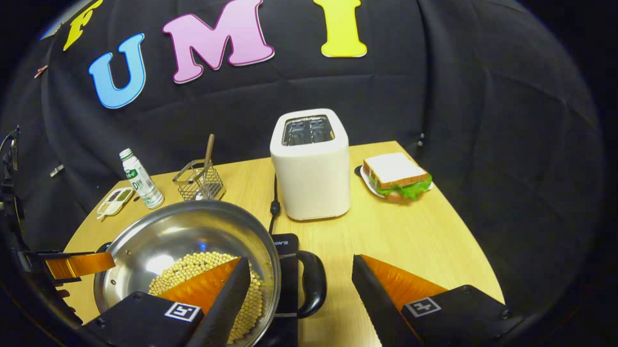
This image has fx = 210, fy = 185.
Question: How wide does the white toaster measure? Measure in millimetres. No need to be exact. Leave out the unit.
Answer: 110

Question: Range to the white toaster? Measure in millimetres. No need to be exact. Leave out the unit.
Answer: 313

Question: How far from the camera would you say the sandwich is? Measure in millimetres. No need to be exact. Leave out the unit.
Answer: 338

